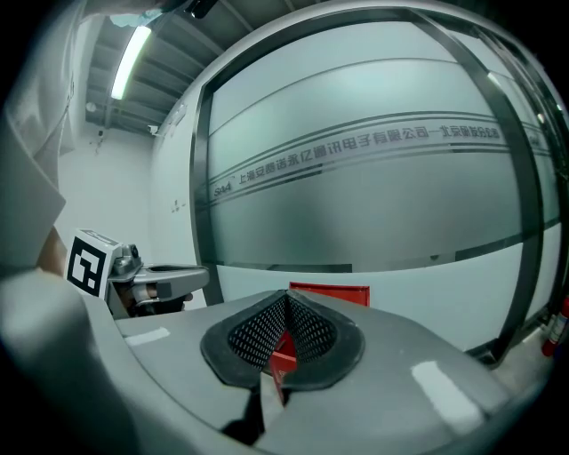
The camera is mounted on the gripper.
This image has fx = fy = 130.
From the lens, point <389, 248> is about 435 mm away.
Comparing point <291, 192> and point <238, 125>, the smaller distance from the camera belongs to point <291, 192>.
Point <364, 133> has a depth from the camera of 439 mm.
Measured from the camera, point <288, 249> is 628 mm away.
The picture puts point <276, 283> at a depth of 667 mm.
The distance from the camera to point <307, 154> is 554 mm.
